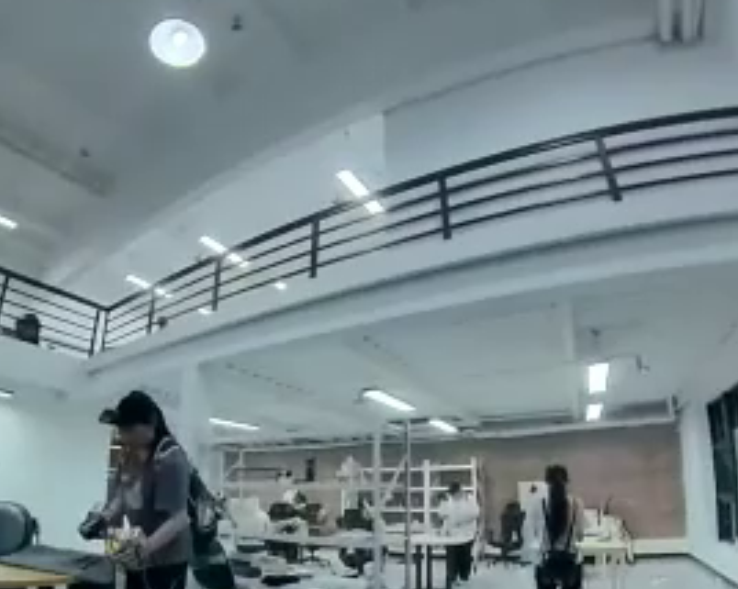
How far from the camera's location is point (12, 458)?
4523 mm

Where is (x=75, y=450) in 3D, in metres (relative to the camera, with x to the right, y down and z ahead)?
(-4.625, 2.207, 5.354)

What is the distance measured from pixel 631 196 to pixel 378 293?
1985mm

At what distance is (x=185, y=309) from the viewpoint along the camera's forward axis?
16.558 ft

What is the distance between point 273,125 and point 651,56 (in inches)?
155.26

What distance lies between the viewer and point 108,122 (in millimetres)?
5252

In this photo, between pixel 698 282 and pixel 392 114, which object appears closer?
pixel 698 282

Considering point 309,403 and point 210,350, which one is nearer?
point 210,350

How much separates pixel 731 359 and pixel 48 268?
11376 millimetres

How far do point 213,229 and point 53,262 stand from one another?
348.5cm

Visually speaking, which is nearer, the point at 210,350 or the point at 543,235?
the point at 543,235

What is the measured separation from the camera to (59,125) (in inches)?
203.55

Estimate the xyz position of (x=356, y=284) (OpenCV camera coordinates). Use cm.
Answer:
(-9.6, -7.8, 327.7)

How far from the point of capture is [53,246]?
7.211 metres

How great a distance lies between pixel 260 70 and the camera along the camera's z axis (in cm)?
481.2

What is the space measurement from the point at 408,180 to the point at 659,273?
218.9 cm

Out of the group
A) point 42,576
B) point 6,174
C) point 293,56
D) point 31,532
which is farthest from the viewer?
point 6,174

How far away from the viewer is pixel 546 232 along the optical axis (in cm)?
271.1

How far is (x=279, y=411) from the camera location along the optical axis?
5.348 metres

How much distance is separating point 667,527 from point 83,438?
31.586 feet

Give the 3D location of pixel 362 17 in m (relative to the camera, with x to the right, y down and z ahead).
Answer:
(-0.071, -3.016, 4.318)

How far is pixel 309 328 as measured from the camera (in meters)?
3.432

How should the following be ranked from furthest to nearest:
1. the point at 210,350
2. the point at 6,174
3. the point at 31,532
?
the point at 6,174, the point at 210,350, the point at 31,532
